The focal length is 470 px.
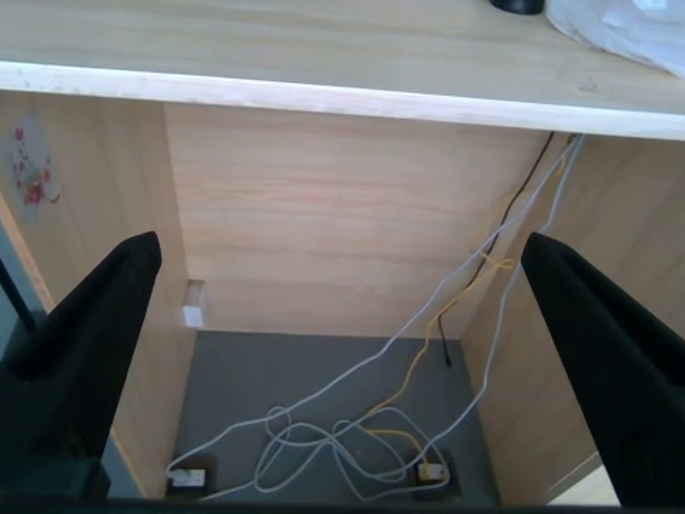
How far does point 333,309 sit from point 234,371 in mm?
292

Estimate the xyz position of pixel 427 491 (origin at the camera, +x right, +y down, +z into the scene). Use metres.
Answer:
(0.189, 0.525, 1.082)

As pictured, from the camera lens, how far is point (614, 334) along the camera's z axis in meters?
0.10

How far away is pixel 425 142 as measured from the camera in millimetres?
899

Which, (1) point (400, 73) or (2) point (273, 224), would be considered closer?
(1) point (400, 73)

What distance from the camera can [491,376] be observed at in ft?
3.80

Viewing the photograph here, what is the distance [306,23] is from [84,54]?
16.2cm

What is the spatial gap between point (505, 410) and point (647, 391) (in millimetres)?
1090

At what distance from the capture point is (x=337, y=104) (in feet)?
0.97

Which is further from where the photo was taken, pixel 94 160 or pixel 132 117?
pixel 132 117

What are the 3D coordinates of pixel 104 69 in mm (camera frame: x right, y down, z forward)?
(-137, -108, 270)

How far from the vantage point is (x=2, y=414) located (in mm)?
72

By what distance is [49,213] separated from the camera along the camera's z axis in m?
0.43

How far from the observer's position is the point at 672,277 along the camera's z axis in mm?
685

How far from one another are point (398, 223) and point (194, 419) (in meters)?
0.64

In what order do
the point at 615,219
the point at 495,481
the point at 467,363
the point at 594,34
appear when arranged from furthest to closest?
the point at 467,363 → the point at 495,481 → the point at 615,219 → the point at 594,34

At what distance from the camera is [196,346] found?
1210 mm

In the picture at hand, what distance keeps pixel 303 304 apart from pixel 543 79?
36.53 inches

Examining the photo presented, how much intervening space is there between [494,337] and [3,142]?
1043mm

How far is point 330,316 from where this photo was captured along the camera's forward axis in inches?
48.82

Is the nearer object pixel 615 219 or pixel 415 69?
pixel 415 69

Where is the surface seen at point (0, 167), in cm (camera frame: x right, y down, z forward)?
(-26.1, -6.8, 35.2)

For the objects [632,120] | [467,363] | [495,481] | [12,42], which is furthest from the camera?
[467,363]
